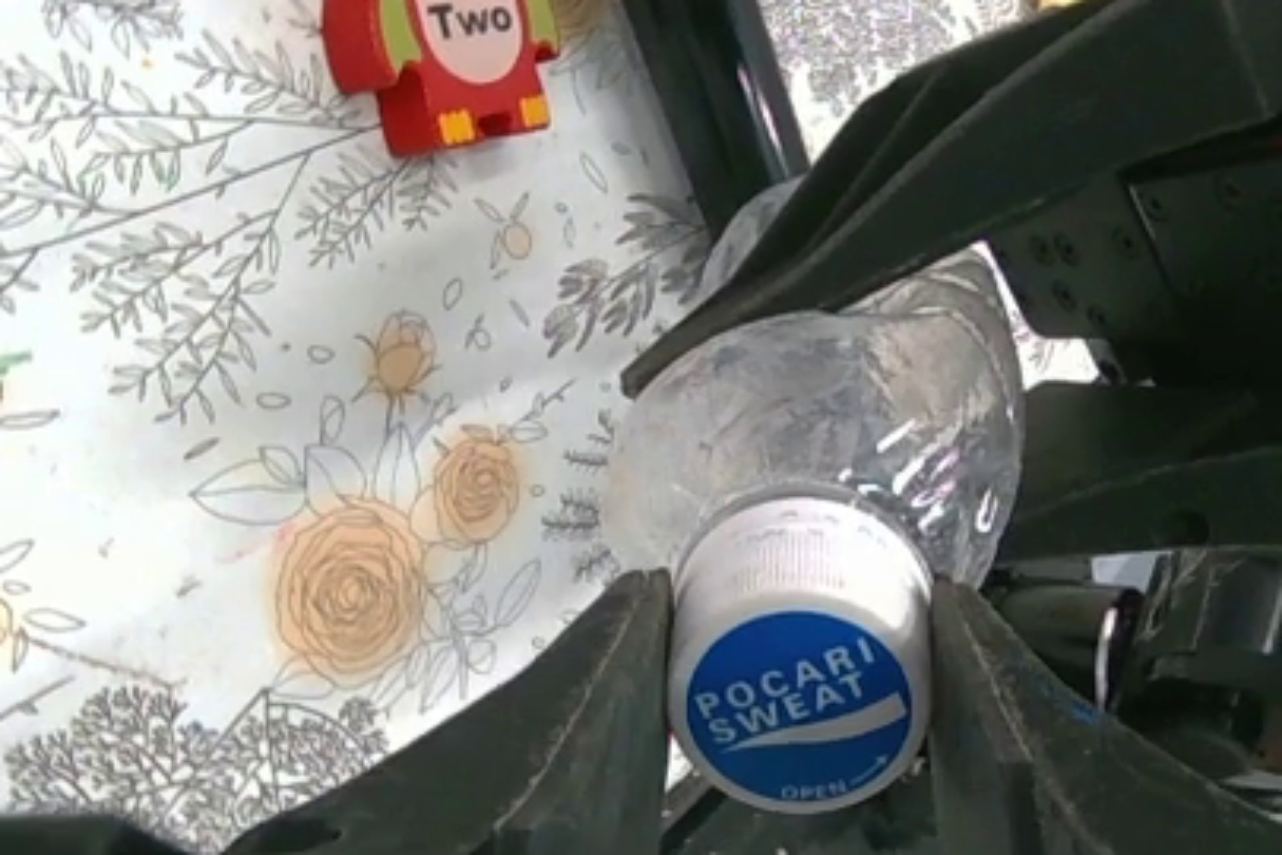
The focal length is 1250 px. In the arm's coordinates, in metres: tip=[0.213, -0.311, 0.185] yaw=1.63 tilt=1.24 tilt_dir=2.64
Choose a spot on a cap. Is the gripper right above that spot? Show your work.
Cap: at (799, 638)
Going straight down, the gripper lands at: (102, 574)
Gap right in the picture: about -0.016 m, ignoring height (the point only appears right of the landing spot because of the viewpoint)
Gap up in the picture: about -0.002 m
Picture right, in the arm's axes = (cos(yaw), sin(yaw)) = (cos(1.63), sin(1.63)) = (-0.059, 0.998)
Picture up, in the arm's axes = (-sin(yaw), cos(yaw)) = (-0.998, -0.059)
Move = gap right * picture right + gap up * picture up = -0.016 * (-0.059, 0.998) + (-0.002) * (-0.998, -0.059) = (0.003, -0.016) m
Goal = tip + move = (0.213, -0.311) + (0.003, -0.016) = (0.216, -0.327) m
Length of the move = sqrt(0.003^2 + (-0.016)^2) = 0.016 m
Lined up (within 0.02 m)? 0.016 < 0.02, so yes
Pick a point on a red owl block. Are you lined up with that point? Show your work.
Red owl block: at (441, 26)
Going straight down, the gripper lands at: (102, 574)
Gap right in the picture: about 0.057 m
Gap up in the picture: about 0.121 m
Picture right, in the arm's axes = (cos(yaw), sin(yaw)) = (cos(1.63), sin(1.63)) = (-0.059, 0.998)
Picture up, in the arm's axes = (-sin(yaw), cos(yaw)) = (-0.998, -0.059)
Move = gap right * picture right + gap up * picture up = 0.057 * (-0.059, 0.998) + 0.121 * (-0.998, -0.059) = (-0.124, 0.050) m
Goal = tip + move = (0.213, -0.311) + (-0.124, 0.050) = (0.089, -0.261) m
Length of the move = sqrt((-0.124)^2 + 0.050^2) = 0.134 m
Lined up (within 0.02 m)? 0.134 >= 0.02, so no
